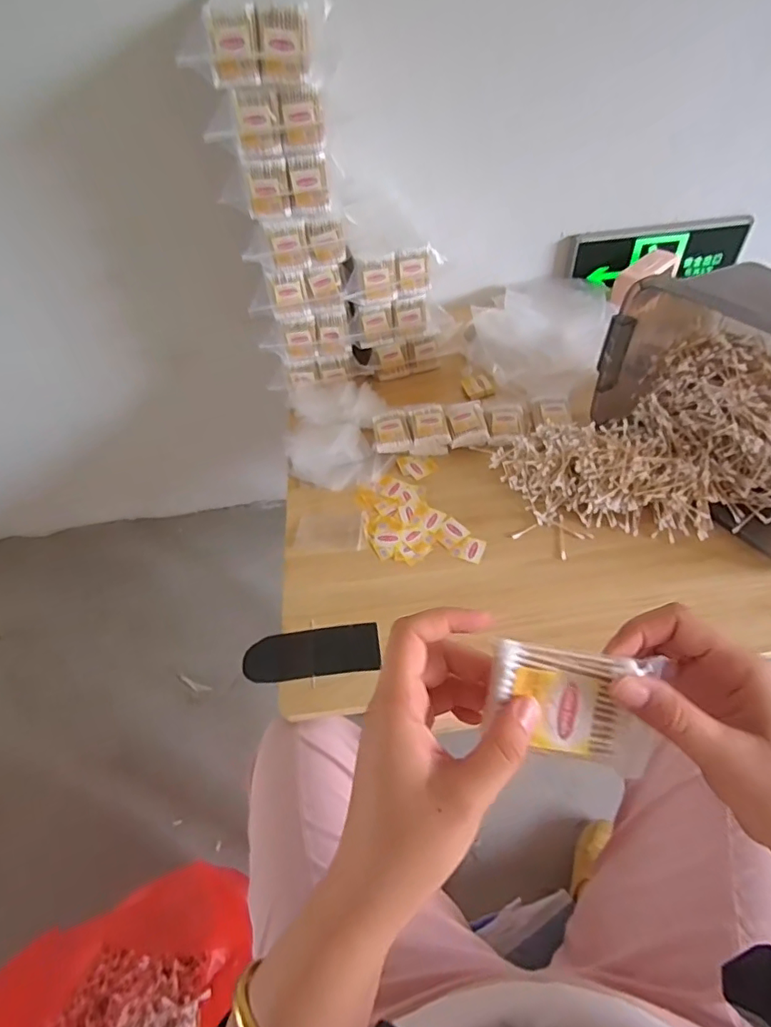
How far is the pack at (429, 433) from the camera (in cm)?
86.0
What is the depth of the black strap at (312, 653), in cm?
66.6
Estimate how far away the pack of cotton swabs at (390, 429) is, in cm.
86.3
